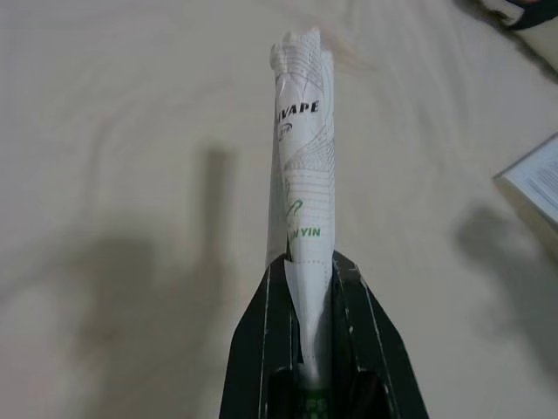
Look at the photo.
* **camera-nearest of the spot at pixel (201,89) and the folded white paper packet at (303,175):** the folded white paper packet at (303,175)
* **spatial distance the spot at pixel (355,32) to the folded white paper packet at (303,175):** 12.6 in
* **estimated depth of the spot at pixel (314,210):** 3.5 in
